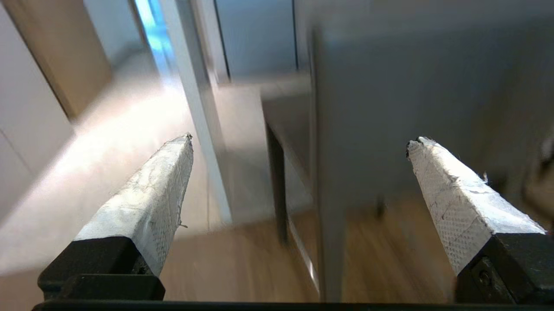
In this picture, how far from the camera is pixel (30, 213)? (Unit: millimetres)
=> 1292 mm
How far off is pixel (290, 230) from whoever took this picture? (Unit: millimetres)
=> 1070 mm
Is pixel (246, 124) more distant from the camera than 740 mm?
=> yes
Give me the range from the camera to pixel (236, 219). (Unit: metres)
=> 1.144 m
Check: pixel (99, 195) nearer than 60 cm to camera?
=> no
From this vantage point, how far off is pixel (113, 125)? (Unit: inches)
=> 80.0 in
